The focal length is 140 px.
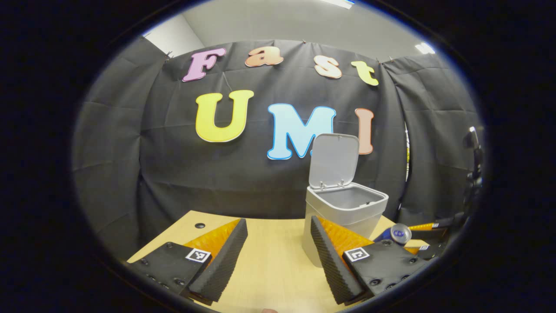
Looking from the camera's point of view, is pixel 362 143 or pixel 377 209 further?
pixel 362 143

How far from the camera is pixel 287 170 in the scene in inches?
30.43

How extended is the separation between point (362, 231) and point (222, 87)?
41.29 inches

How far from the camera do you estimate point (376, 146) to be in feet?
2.729

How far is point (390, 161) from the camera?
0.806 m

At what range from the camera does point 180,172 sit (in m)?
0.715

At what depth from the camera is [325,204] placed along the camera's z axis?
338 mm

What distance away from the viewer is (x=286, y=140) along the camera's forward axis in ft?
2.444

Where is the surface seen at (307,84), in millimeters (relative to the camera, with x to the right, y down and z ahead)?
(202, -561, 743)

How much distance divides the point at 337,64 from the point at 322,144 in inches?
35.74

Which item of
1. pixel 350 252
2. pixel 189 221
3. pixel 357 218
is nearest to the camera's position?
pixel 350 252

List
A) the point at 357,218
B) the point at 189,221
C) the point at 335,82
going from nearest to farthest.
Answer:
the point at 357,218, the point at 189,221, the point at 335,82

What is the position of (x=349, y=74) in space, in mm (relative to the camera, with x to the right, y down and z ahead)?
(569, -766, 770)

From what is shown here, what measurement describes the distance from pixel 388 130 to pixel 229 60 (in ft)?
4.439

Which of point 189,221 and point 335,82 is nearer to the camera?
point 189,221

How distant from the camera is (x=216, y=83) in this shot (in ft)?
2.335

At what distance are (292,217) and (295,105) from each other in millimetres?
760

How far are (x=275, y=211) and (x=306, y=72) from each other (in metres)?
1.031

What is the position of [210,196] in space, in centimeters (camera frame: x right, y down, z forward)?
(-39.4, 23.4, 74.1)

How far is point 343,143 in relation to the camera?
48.1 centimetres

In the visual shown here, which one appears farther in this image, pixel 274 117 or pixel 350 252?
pixel 274 117

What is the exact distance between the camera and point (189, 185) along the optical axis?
727 mm

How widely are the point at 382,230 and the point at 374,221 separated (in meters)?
0.388
